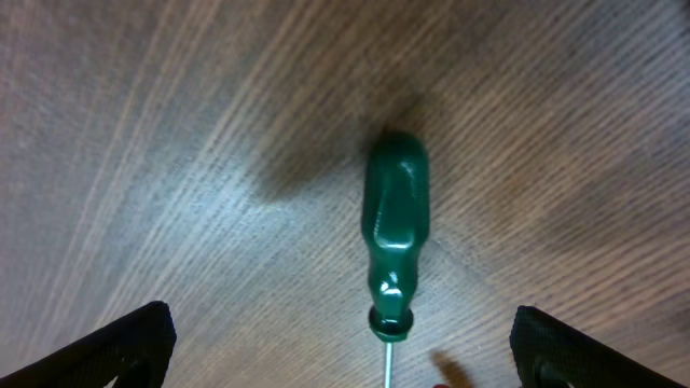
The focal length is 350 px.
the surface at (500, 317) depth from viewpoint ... 13cm.
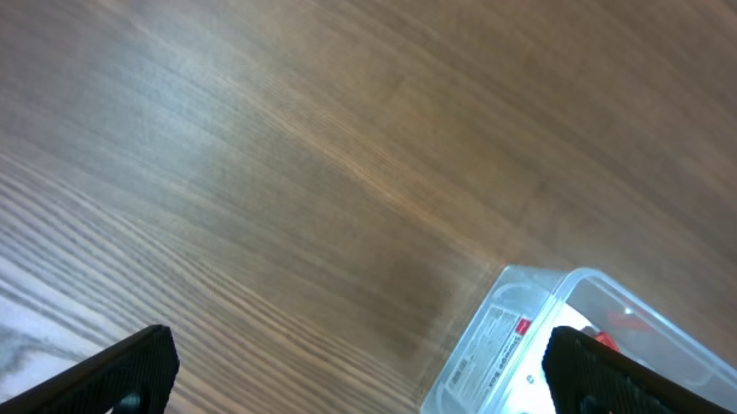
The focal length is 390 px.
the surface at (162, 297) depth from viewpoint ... 30cm.
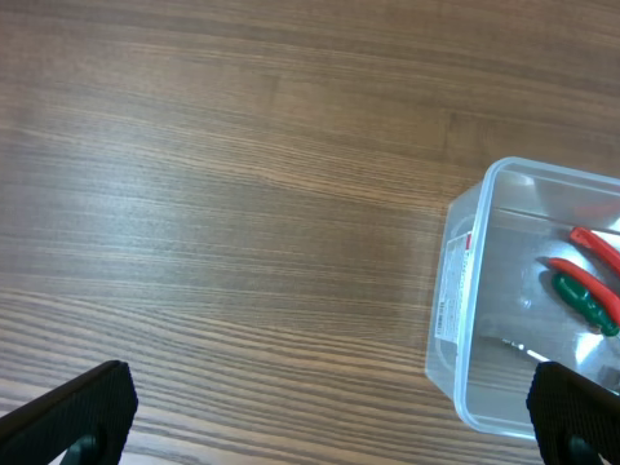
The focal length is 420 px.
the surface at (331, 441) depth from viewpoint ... 34cm.
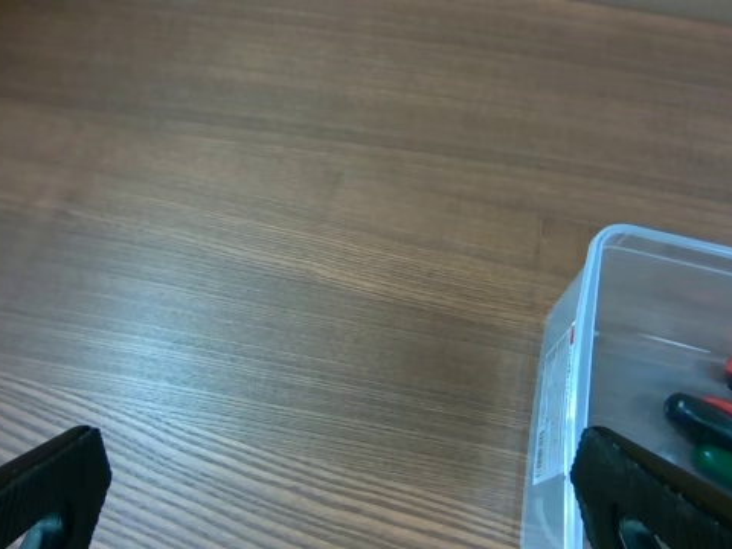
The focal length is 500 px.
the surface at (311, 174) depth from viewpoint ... 40cm.
